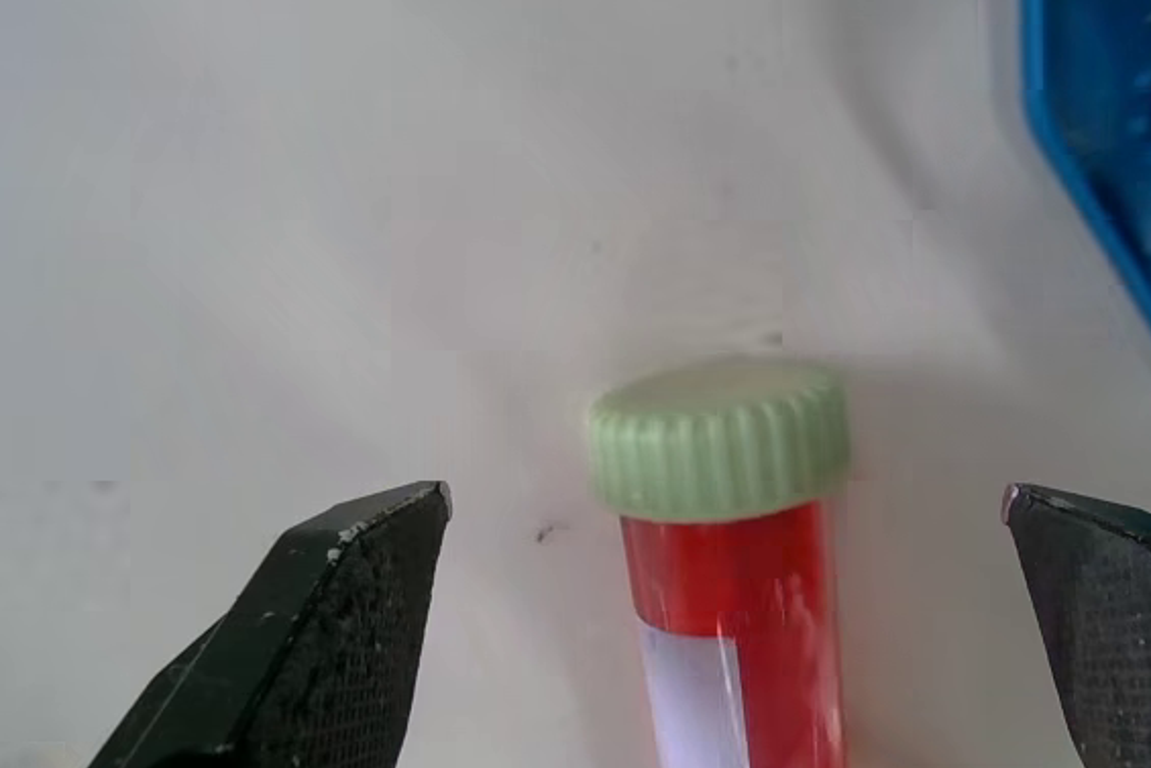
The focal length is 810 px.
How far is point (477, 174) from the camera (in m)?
0.109
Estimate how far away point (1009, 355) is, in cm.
12.0
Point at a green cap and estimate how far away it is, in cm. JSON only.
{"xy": [722, 439], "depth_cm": 9.8}
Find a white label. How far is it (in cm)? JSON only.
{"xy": [695, 691], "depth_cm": 11.0}
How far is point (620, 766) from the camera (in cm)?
13.4
